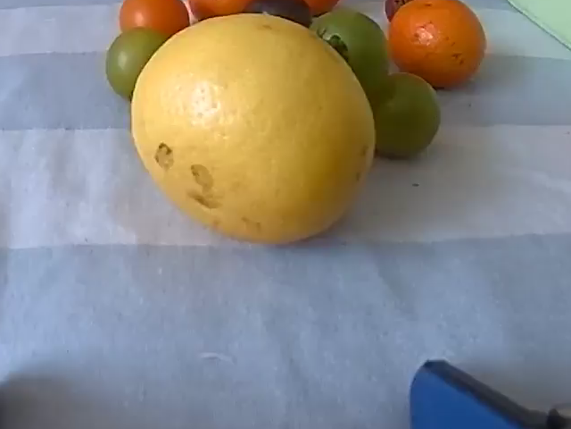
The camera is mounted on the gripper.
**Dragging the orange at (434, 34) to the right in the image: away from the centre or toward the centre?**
away from the centre

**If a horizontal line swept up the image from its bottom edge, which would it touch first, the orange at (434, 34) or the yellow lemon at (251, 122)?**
the yellow lemon

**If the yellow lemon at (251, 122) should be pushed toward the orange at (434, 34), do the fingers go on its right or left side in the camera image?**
left

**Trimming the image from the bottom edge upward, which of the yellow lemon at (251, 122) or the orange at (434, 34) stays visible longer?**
the orange

